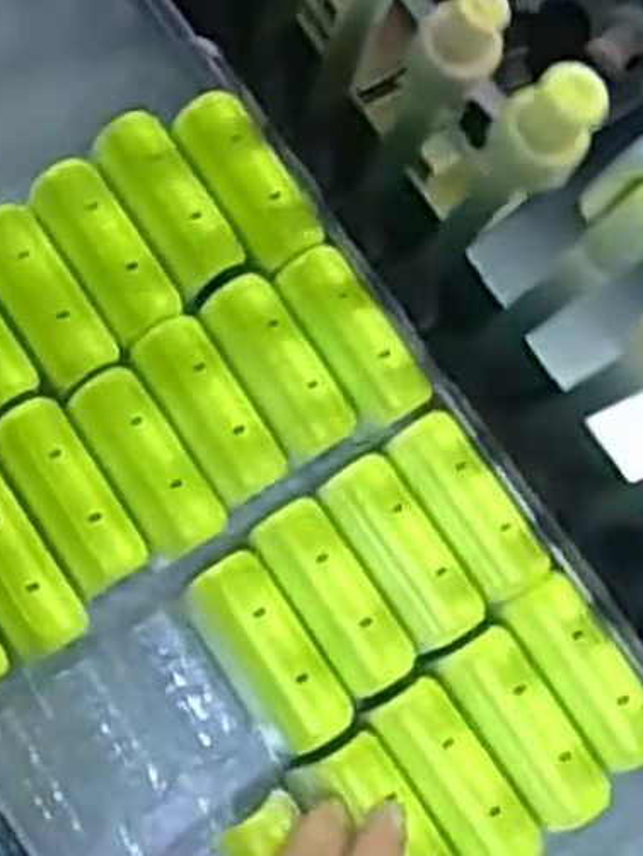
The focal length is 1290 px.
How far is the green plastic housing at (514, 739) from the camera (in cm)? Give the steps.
Edges: (464, 644), (588, 823)
True size ≈ 8.1 cm
Size in the image = √((588 − 464)² + (823 − 644)²) = 218 px
Distance from the camera = focal length × true size ÷ size in the image = 1290 × 8.1 ÷ 218 = 47.9 cm
